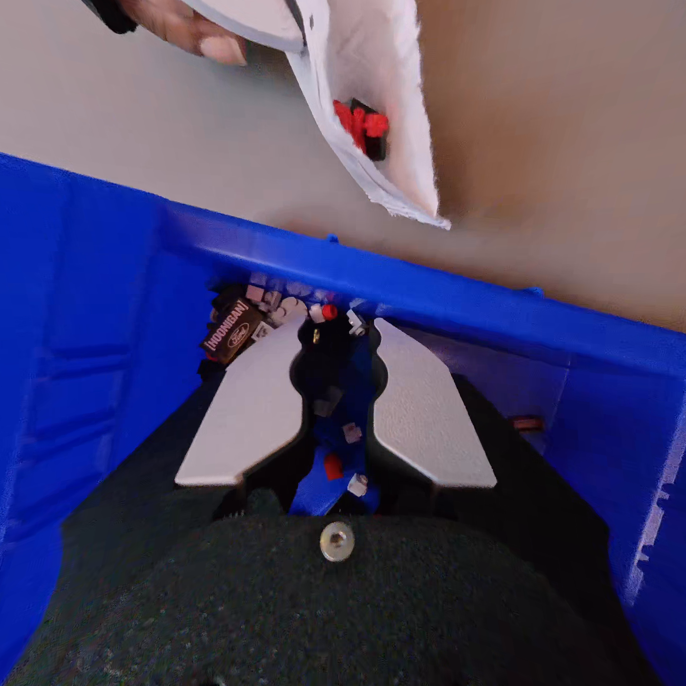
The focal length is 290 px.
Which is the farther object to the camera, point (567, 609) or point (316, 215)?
point (316, 215)

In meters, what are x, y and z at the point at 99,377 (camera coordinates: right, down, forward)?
(-0.080, 0.011, 0.094)

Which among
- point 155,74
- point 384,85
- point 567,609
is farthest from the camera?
point 155,74

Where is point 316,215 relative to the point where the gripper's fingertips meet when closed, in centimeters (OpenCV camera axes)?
(-1.3, -5.6, 0.5)

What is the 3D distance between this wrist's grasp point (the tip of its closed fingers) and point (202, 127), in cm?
12.2

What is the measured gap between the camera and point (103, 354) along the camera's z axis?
0.093 meters

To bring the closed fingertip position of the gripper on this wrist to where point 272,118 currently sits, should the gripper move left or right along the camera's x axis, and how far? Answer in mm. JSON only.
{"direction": "left", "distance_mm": 34}

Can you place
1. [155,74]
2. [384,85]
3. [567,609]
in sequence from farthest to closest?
[155,74] > [384,85] > [567,609]

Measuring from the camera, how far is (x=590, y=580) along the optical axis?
0.048 metres

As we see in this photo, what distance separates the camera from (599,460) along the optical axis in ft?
0.403

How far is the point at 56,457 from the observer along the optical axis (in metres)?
0.087

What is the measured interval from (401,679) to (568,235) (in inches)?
7.21

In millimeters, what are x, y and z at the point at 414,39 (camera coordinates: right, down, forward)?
(15, -64, 60)

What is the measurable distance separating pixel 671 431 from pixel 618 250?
9.4 centimetres

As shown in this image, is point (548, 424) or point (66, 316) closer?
point (66, 316)

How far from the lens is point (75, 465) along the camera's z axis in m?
0.094

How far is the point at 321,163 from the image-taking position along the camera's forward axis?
0.146 metres

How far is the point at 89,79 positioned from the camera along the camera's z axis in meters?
0.144

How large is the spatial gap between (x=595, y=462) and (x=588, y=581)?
0.102 metres

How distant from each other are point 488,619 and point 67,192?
123 millimetres

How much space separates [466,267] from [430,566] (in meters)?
0.137

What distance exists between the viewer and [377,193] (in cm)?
10.2

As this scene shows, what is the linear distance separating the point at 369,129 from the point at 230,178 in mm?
95

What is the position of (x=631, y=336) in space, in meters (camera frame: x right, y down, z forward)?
(0.100, -0.002, 0.100)

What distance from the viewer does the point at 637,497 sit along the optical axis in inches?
4.21

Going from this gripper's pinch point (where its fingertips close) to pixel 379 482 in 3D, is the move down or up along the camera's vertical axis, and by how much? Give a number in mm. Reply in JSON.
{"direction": "down", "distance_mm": 47}
